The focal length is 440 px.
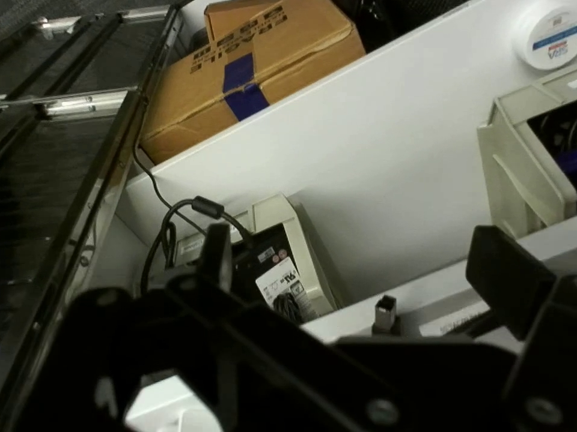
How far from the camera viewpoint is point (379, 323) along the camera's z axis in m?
0.211

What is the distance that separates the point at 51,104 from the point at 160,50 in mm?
287

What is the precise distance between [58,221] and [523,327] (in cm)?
41.8

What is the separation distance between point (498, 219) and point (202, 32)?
0.943m

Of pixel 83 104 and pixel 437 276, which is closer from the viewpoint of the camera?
pixel 437 276

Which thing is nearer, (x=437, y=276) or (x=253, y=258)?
(x=437, y=276)

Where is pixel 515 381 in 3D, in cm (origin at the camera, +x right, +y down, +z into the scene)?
(3.8, 2.7, 7.4)

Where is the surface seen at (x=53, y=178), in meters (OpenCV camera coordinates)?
(-0.274, -0.044, 0.505)

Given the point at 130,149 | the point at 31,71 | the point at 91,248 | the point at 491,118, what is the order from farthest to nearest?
the point at 31,71
the point at 130,149
the point at 491,118
the point at 91,248

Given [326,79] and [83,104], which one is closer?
[326,79]

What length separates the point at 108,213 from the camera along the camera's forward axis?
463 mm

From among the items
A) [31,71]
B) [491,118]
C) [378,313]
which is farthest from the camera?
[31,71]

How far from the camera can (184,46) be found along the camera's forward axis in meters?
1.148

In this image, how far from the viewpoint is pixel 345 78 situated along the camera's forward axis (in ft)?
1.569

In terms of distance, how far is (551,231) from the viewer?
0.729 ft

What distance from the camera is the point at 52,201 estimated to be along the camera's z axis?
46.0 centimetres

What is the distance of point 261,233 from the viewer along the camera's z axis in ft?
1.554

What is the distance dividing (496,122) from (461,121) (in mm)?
43

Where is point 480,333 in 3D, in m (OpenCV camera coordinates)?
(0.090, 0.055, 0.211)

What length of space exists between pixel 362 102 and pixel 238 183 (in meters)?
0.172

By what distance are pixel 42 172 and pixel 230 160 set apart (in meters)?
0.228

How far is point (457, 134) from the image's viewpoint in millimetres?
526

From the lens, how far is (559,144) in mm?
479
